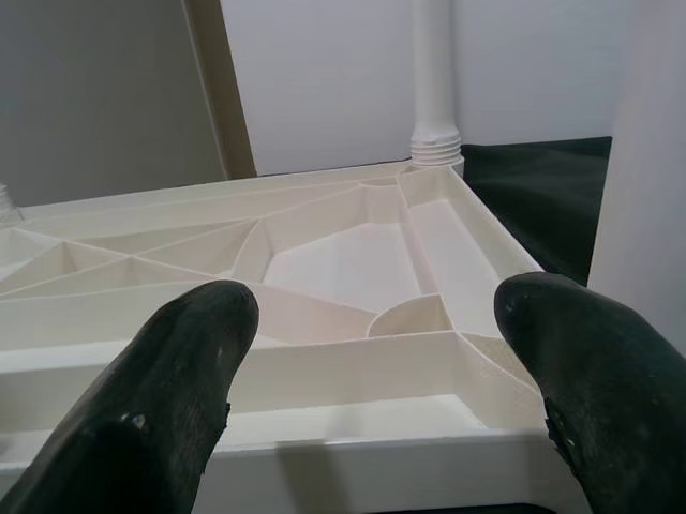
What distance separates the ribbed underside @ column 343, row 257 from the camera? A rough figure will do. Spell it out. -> thirty-six centimetres
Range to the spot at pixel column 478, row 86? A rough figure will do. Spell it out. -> forty-six centimetres
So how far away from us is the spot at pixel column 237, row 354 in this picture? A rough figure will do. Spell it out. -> nine centimetres
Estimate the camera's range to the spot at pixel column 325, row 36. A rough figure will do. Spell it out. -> forty-eight centimetres
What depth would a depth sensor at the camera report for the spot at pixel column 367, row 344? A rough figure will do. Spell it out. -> eighteen centimetres
